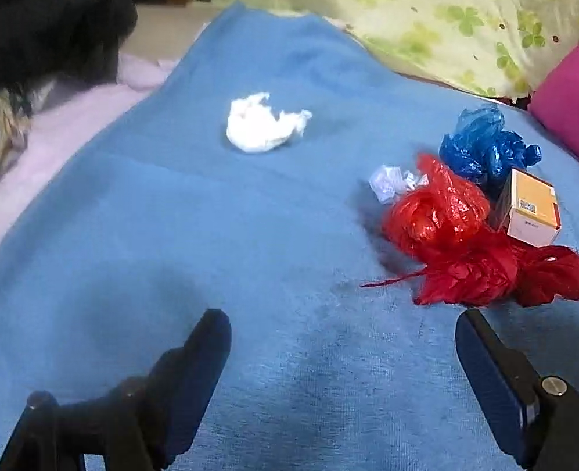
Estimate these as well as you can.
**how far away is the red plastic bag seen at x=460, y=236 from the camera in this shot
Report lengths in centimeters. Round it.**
21 centimeters

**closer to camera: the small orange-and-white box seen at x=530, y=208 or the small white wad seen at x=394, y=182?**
the small orange-and-white box

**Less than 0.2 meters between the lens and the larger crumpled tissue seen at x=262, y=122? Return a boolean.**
false

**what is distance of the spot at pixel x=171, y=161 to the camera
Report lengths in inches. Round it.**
12 inches

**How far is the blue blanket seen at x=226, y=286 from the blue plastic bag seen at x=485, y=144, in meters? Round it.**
0.26 meters

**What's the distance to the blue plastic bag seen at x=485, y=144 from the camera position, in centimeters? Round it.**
29 centimeters

